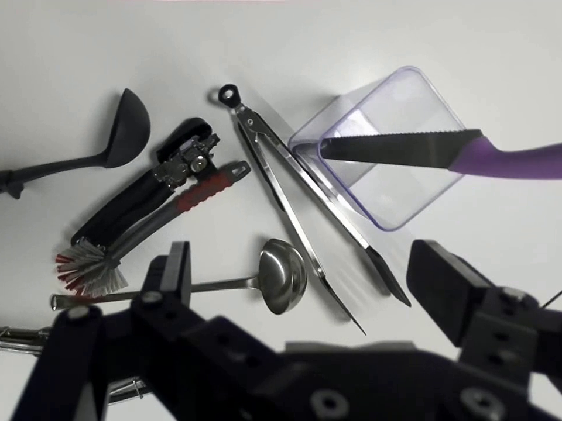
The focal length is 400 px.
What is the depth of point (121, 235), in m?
0.50
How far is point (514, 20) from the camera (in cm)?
47.0
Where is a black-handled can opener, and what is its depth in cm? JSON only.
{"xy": [185, 156], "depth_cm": 45.4}
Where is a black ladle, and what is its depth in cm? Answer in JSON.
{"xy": [130, 129], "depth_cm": 40.8}
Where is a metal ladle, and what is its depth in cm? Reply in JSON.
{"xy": [278, 279], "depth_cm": 48.9}
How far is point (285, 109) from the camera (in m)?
0.48
